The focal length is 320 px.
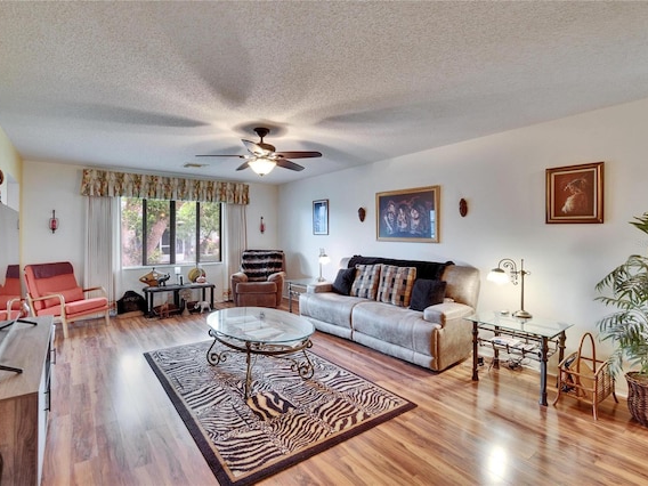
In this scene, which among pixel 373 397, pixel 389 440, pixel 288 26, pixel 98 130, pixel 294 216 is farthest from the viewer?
pixel 294 216

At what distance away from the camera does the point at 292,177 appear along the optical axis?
6.07 m

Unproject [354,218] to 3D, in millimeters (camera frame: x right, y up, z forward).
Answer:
(478, 398, 5246)

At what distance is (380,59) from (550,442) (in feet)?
8.80

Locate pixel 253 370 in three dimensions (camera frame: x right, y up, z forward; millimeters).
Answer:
(-699, -1257, 3174)

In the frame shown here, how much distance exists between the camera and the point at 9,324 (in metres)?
2.32

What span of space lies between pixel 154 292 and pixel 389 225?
393 centimetres

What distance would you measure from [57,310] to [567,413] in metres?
5.54

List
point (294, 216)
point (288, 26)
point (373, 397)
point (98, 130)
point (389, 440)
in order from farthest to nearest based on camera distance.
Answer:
point (294, 216)
point (98, 130)
point (373, 397)
point (389, 440)
point (288, 26)

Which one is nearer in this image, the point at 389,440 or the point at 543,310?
the point at 389,440

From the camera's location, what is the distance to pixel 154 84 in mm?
2238

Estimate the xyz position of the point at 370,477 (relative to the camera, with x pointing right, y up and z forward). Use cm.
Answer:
(26, -132, 183)

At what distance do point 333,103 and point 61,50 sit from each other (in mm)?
1795

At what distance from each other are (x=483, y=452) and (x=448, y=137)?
2.98 metres

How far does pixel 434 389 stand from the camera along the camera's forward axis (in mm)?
2882

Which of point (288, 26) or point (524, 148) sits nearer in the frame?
point (288, 26)

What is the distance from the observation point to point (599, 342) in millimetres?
2920

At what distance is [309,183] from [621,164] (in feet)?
14.2

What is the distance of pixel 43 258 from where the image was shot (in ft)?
15.2

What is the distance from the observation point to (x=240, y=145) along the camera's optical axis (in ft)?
12.6

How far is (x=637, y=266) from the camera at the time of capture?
2517mm

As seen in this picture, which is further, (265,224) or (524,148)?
(265,224)

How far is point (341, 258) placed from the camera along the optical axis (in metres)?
5.47
